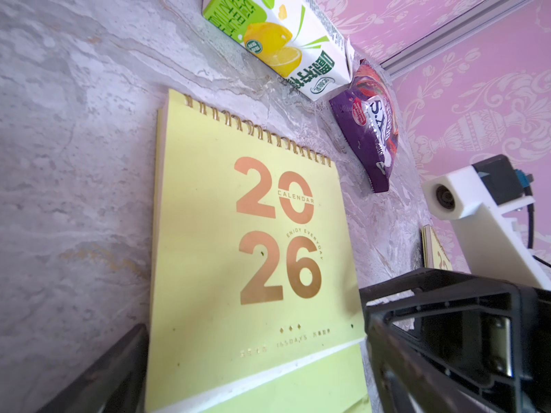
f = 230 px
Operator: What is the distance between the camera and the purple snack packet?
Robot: Approximately 26.4cm
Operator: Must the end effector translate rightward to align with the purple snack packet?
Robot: Yes
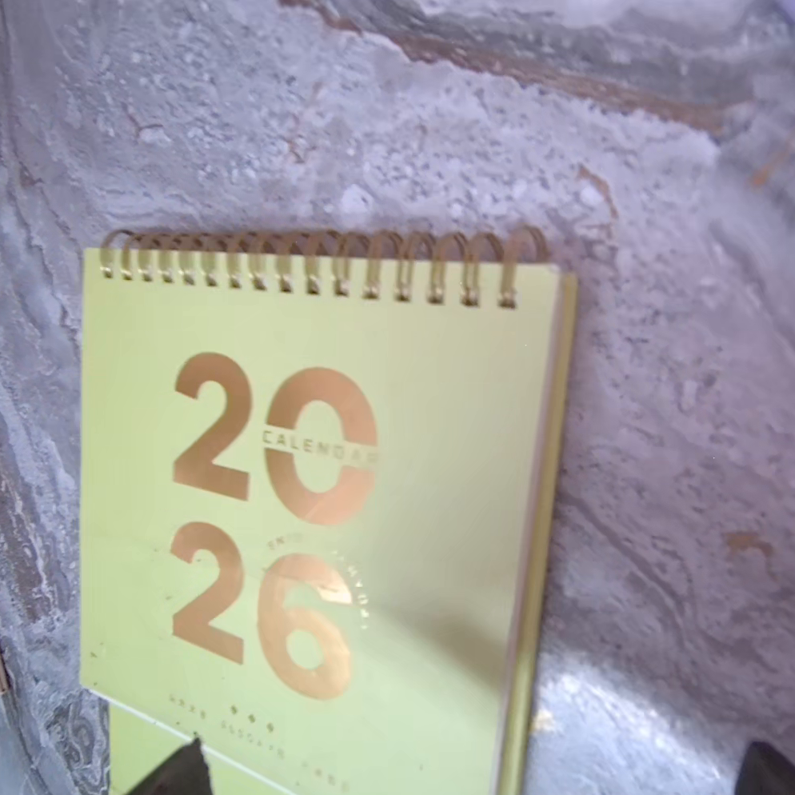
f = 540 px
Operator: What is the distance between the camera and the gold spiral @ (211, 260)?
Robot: Approximately 14.3cm
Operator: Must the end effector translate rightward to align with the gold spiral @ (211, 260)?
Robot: No
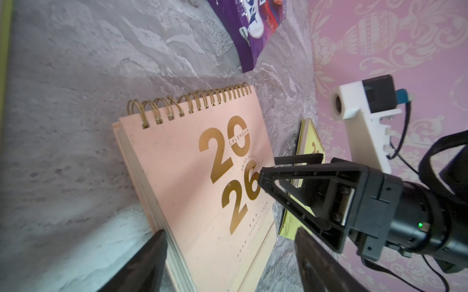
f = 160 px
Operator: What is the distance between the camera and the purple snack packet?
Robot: Approximately 17.0cm
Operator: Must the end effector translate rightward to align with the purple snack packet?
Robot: Yes
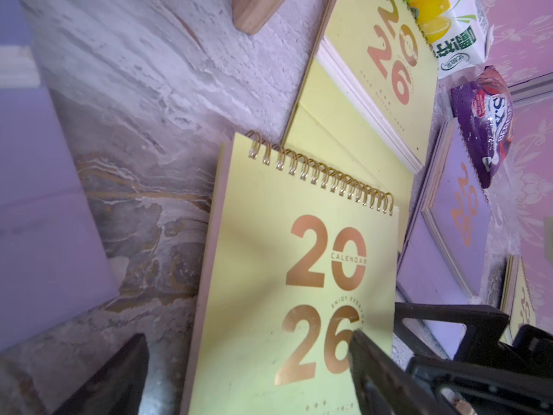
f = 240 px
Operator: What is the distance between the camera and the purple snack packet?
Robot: Approximately 29.3cm
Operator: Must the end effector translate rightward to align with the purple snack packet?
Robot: Yes
